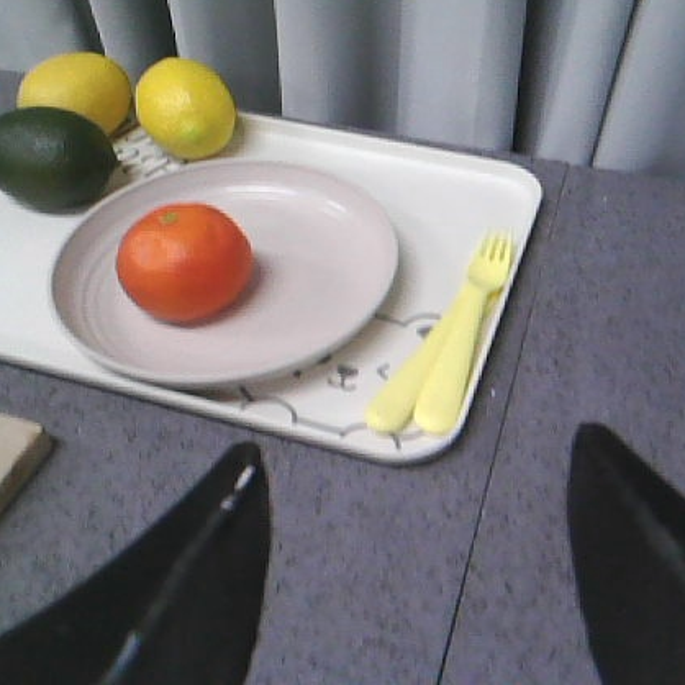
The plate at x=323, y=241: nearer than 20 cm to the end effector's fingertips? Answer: No.
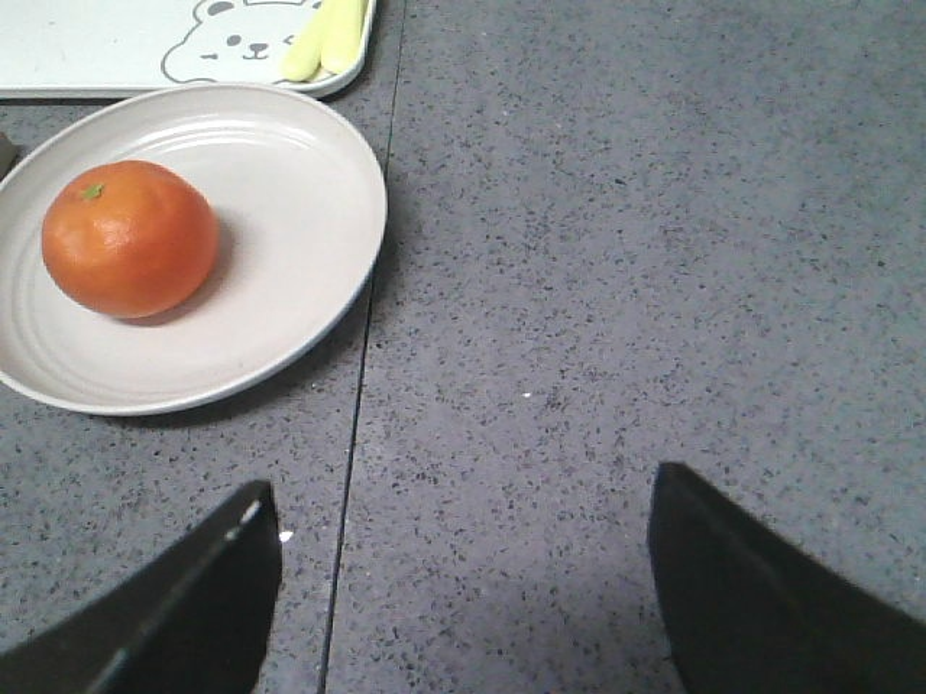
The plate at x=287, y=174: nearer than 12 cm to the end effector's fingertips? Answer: No.
